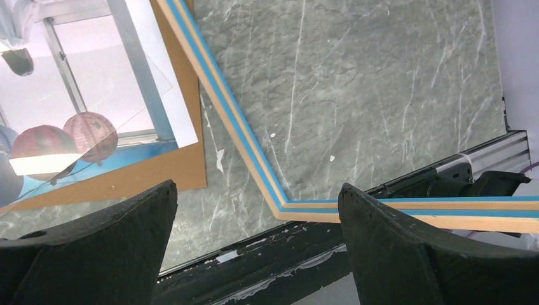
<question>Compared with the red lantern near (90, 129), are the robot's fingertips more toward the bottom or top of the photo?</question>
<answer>bottom</answer>
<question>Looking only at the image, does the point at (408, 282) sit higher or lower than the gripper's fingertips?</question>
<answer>lower</answer>
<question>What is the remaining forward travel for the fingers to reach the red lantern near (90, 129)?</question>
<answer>approx. 0.143 m</answer>
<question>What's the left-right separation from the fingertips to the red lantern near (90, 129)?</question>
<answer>left: 0.206 m</answer>
